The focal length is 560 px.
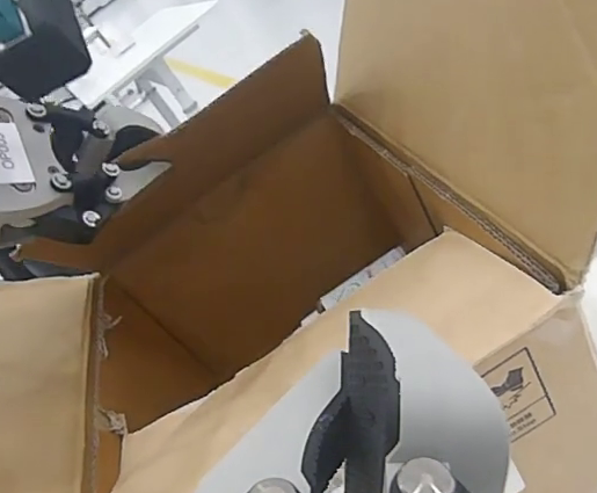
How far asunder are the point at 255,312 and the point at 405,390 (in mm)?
359

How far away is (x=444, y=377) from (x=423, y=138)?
0.220 m

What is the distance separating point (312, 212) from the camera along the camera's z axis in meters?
0.418

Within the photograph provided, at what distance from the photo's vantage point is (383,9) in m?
0.326

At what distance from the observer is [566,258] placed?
20.2 cm

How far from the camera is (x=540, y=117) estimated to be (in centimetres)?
21.5

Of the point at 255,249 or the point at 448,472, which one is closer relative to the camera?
the point at 448,472

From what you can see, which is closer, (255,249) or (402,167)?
(402,167)

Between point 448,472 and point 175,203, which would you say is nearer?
point 448,472

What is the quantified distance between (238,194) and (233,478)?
327 mm

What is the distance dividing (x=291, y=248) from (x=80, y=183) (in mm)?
159

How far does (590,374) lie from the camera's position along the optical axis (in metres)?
0.216

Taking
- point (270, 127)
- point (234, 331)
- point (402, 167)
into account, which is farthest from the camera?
point (234, 331)

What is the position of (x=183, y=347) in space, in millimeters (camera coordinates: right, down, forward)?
(-95, 80, 443)

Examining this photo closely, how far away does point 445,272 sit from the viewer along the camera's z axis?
10.11 inches

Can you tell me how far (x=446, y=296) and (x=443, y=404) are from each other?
0.157 meters

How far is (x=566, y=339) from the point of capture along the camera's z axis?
20.4 centimetres

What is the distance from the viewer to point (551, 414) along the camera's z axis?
0.727 feet

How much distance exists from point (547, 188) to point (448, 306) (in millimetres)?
63

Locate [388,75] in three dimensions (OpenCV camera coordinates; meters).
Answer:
(0.048, -0.093, 0.324)

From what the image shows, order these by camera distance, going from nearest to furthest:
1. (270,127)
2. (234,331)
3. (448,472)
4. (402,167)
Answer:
(448,472), (402,167), (270,127), (234,331)

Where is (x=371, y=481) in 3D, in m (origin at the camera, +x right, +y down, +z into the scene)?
(0.013, 0.045, 0.100)

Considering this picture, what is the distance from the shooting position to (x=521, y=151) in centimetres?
22.6
